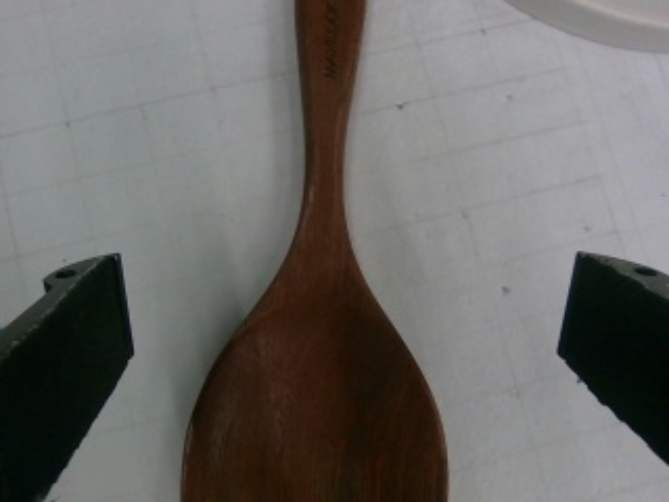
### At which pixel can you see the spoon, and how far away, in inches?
(323, 346), 5.1 inches

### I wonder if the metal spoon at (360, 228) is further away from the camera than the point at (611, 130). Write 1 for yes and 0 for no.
not in frame

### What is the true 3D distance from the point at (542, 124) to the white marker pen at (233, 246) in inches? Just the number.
not visible

